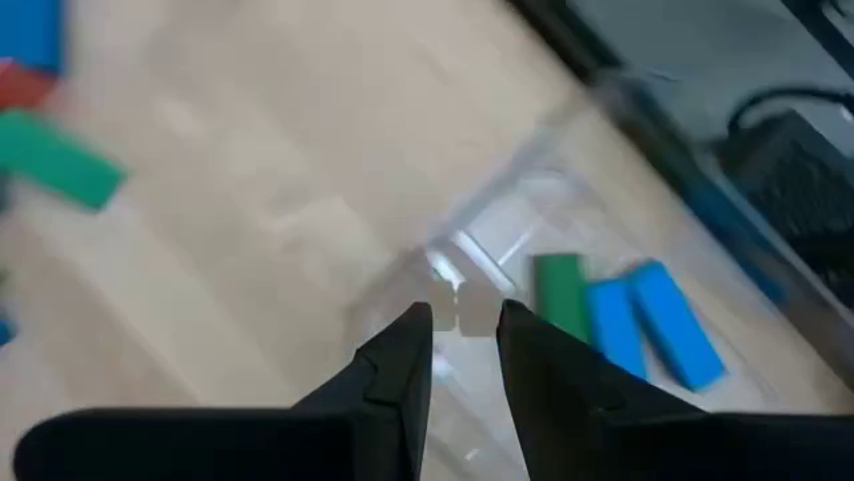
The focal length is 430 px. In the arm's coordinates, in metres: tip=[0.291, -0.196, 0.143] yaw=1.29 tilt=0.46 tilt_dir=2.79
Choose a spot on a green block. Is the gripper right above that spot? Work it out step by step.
Green block: at (43, 155)
Going straight down, the gripper lands at: (440, 298)
Offset right in the image ≈ -0.216 m
Offset up in the image ≈ 0.077 m
Image right, in the arm's axes = (cos(yaw), sin(yaw)) = (cos(1.29), sin(1.29)) = (0.277, 0.961)
Image up, in the arm's axes = (-sin(yaw), cos(yaw)) = (-0.961, 0.277)
Move = offset right · image right + offset up · image up = -0.216 · (0.277, 0.961) + 0.077 · (-0.961, 0.277) = (-0.134, -0.186) m
New position = tip + move = (0.291, -0.196) + (-0.134, -0.186) = (0.157, -0.382) m
Distance to move = √((-0.134)² + (-0.186)²) = 0.229 m
Lined up (within 0.02 m)? 0.229 ≥ 0.02, so no
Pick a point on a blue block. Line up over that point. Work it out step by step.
Blue block: at (677, 336)
Going straight down, the gripper lands at: (440, 298)
Offset right in the image ≈ 0.136 m
Offset up in the image ≈ -0.021 m
Image right, in the arm's axes = (cos(yaw), sin(yaw)) = (cos(1.29), sin(1.29)) = (0.277, 0.961)
Image up, in the arm's axes = (-sin(yaw), cos(yaw)) = (-0.961, 0.277)
Move = offset right · image right + offset up · image up = 0.136 · (0.277, 0.961) + (-0.021) · (-0.961, 0.277) = (0.058, 0.125) m
New position = tip + move = (0.291, -0.196) + (0.058, 0.125) = (0.349, -0.071) m
Distance to move = √(0.058² + 0.125²) = 0.138 m
Lined up before moving (within 0.02 m)? 0.138 ≥ 0.02, so no
